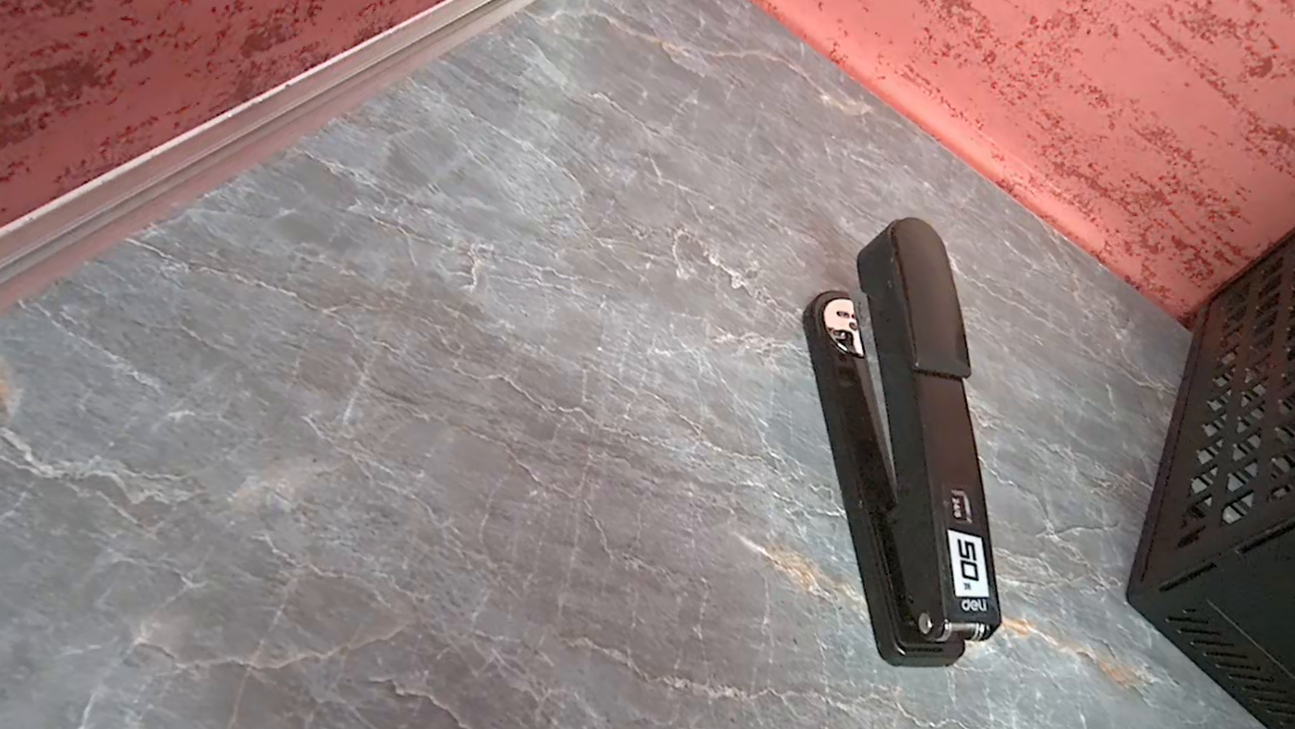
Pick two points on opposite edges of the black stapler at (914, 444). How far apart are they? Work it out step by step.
Physical size: about 5.4 cm
Edge pixels: (833, 462), (972, 432)
Apparent size = sqrt((972 - 833)^2 + (462 - 432)^2) = 142 px
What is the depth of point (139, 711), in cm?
18.1
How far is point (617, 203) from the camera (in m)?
0.331
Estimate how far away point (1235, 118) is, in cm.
42.9
